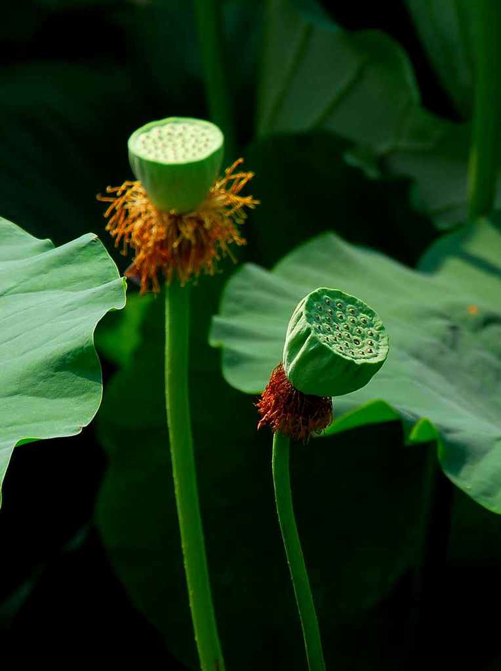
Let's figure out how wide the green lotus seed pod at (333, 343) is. Around 7.5 cm
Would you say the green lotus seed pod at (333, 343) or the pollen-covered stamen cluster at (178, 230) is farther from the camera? The pollen-covered stamen cluster
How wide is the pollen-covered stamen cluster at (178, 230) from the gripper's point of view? Around 12.6 cm
